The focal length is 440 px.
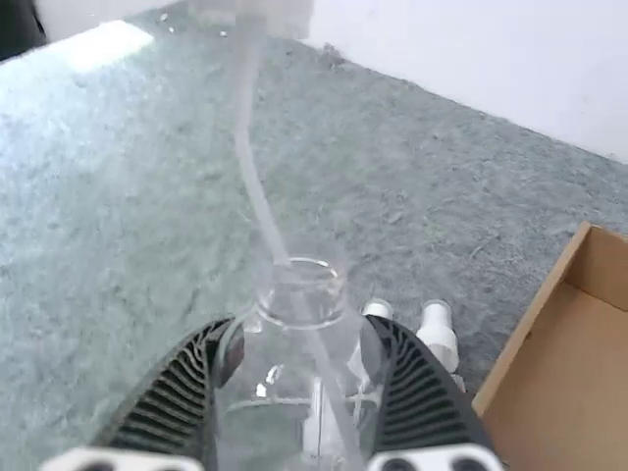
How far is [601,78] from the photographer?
0.461 m

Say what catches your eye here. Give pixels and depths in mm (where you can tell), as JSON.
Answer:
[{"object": "clear bottle", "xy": [300, 294]}, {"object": "thin tube", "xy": [251, 167], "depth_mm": 404}]

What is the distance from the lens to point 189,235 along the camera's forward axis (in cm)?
34.2

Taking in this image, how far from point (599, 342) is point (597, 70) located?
0.299 metres

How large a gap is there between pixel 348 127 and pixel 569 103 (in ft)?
0.812

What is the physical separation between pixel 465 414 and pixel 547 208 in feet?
1.237

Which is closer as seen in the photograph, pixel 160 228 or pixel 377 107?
pixel 160 228

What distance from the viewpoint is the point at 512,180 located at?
437mm

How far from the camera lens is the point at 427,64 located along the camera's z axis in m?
0.563

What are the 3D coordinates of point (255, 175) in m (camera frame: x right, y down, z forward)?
(-0.060, -0.055, 0.399)

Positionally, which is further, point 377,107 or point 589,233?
point 377,107

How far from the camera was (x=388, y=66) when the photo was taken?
59.4 cm

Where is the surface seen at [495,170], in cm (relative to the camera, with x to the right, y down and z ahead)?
(17.4, -6.7, 44.6)

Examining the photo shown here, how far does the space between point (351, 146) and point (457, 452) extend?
406 mm

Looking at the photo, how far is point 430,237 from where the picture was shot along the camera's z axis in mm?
376

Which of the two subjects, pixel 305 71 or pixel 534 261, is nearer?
pixel 534 261

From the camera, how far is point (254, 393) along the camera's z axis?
112 millimetres

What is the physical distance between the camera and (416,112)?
50.9 cm
